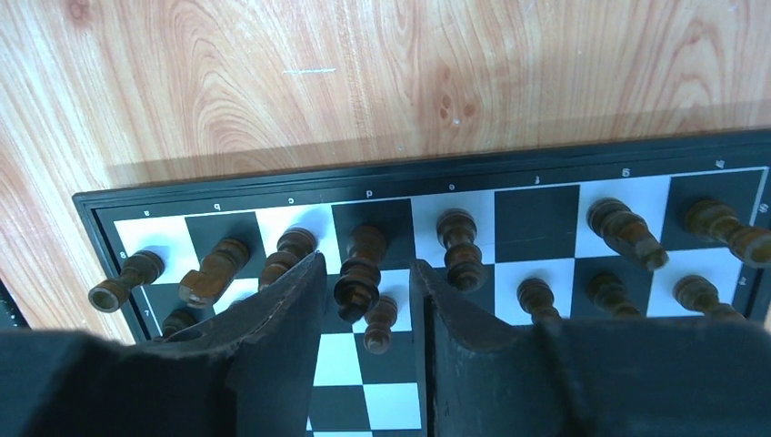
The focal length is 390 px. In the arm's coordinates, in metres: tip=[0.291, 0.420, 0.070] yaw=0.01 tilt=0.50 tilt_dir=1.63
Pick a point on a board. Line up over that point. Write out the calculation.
Board: pixel (525, 191)
Spot straight below the gripper: (366, 263)
Error right in the image ~ 0.066 m
Error up in the image ~ 0.019 m
Image right, in the arm's axes = (cos(yaw), sin(yaw)) = (cos(0.01), sin(0.01)) = (1.000, 0.010)
Image up, in the arm's axes = (-sin(yaw), cos(yaw)) = (-0.010, 1.000)
Move = error right * image right + error up * image up = 0.066 * (1.000, 0.010) + 0.019 * (-0.010, 1.000) = (0.066, 0.020) m
Target = tip + move = (0.291, 0.420) + (0.066, 0.020) = (0.357, 0.440) m
Distance to move = sqrt(0.066**2 + 0.020**2) = 0.069 m
Lined up before moving (within 0.02 m)? 0.069 >= 0.02, so no
